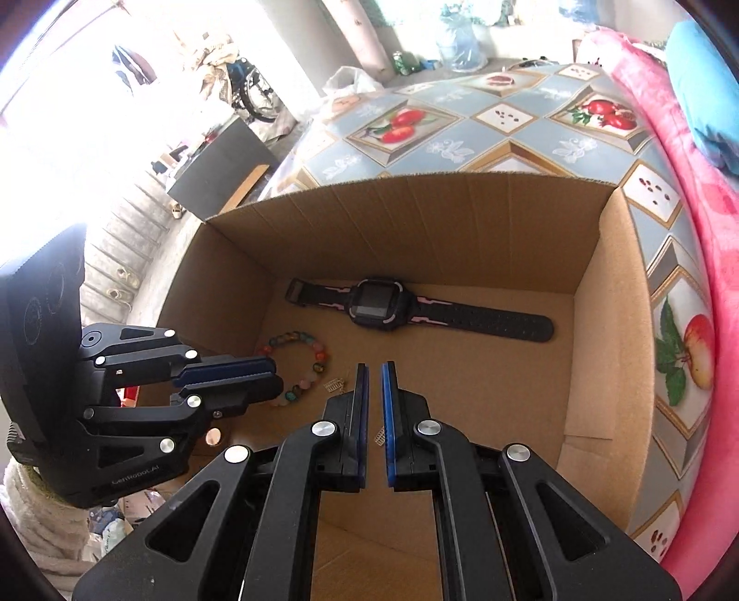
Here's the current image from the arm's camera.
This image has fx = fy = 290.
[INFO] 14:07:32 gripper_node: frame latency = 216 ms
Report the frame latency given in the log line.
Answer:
The frame latency is 216 ms.
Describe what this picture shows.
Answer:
Black gripper jaws reach into an open cardboard box holding a dark watch and a beaded bracelet, with a fruit-patterned surface and a cluttered area behind it.
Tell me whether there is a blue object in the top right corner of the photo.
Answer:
Yes, there is a blue object in the top right corner.
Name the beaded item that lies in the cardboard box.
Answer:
A multicoloured beaded bracelet
Distance of the small silver earring at [336, 384] from the lens? Give it in inches. Round it.
Answer:
Estimated at 10 in.
Who's farther from the camera here, point [270, 95] or point [247, 428]?
Answer:
Point [270, 95], I'd say.
what depth is the fruit-patterned cloth at [462, 134] at
Give it in inches. Round it.
Answer:
That's 12 in.
